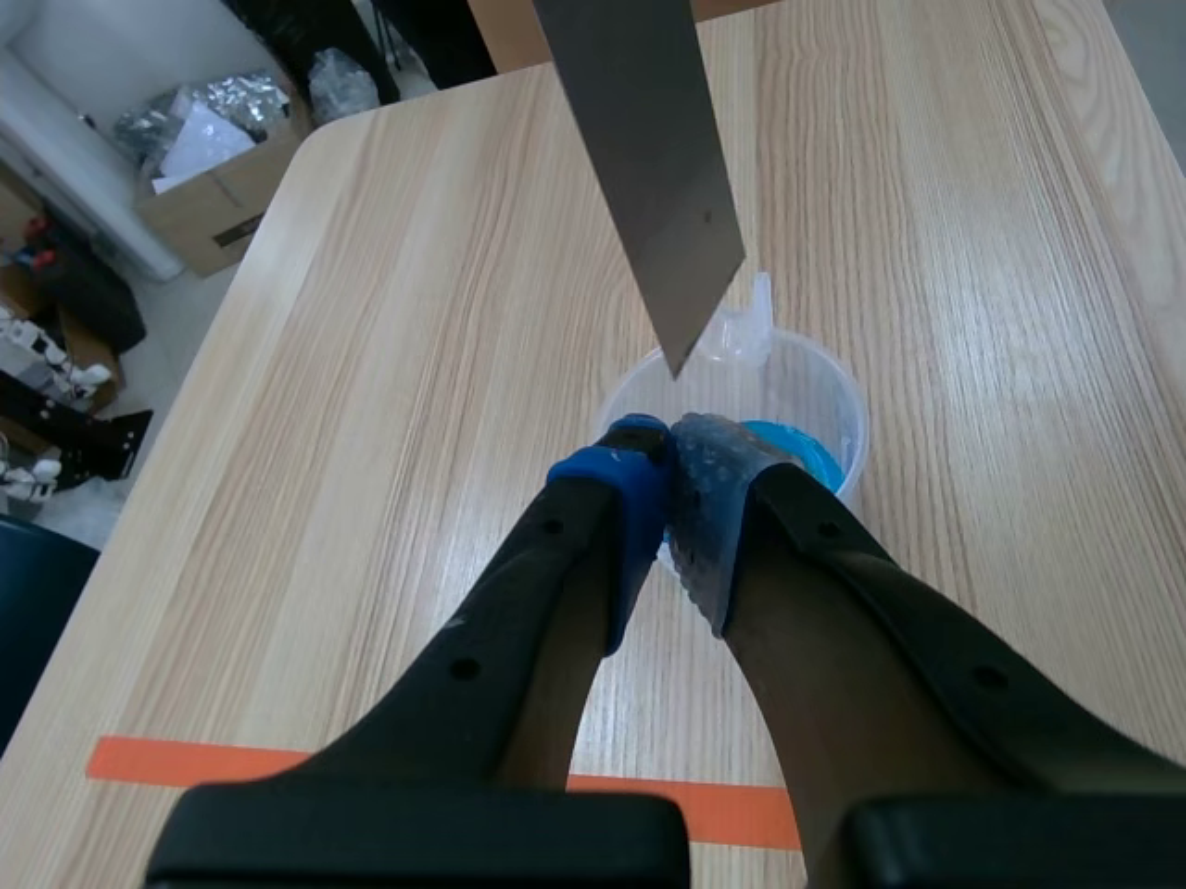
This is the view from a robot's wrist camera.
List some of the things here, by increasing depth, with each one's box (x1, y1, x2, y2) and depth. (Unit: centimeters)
- orange tape strip: [85, 735, 801, 850]; 26.3 cm
- clear plastic cup: [597, 274, 869, 506]; 26.6 cm
- clear plastic bag: [35, 478, 128, 550]; 173.9 cm
- clear plastic bag: [309, 48, 380, 126]; 197.3 cm
- clear plastic bag: [113, 70, 289, 167]; 204.7 cm
- cardboard box: [135, 100, 311, 276]; 208.0 cm
- cardboard box: [0, 163, 43, 252]; 208.4 cm

